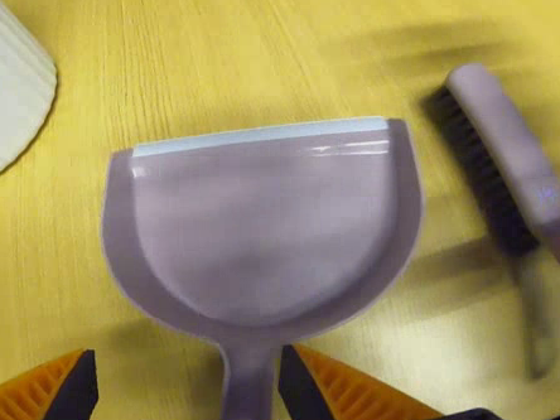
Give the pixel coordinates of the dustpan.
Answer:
(261, 226)

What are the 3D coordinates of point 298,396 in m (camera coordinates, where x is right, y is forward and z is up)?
(0.010, 0.125, -0.072)

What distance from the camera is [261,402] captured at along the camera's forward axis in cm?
14.2

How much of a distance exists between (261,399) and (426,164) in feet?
0.50

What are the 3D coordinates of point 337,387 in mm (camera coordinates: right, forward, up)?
(21, 115, -62)

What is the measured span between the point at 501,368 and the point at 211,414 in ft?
0.51

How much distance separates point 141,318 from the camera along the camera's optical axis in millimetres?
196

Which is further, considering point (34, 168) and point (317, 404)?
point (34, 168)

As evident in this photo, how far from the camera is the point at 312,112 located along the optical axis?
220mm

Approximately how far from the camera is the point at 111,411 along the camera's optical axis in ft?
0.59

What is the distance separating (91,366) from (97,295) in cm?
8.1

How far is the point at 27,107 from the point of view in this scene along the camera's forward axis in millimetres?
214

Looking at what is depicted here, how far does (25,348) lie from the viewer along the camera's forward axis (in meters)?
0.19

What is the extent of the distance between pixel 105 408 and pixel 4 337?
84 millimetres

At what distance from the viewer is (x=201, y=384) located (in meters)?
0.18

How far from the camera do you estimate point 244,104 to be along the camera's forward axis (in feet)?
0.74

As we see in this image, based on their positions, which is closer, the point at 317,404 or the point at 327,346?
the point at 317,404
